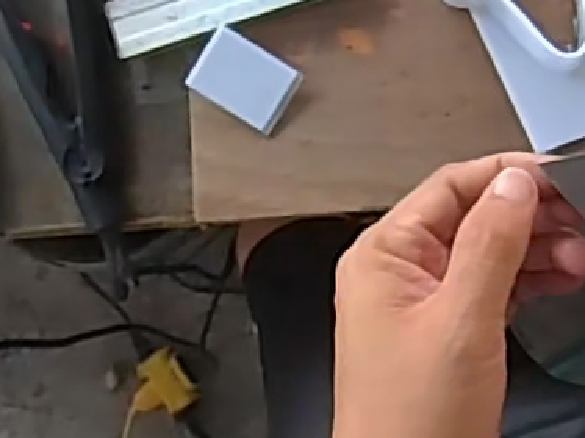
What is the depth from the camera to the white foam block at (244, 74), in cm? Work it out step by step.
Opposite edges: (200, 52), (288, 107)
True size across the view ≈ 5.7 cm
Size in the image = √((288 - 200)² + (107 - 52)²) = 104 px
Focal length ≈ 980 px
Depth = focal length × true size / size in the image = 980 × 5.7 / 104 = 53.7 cm
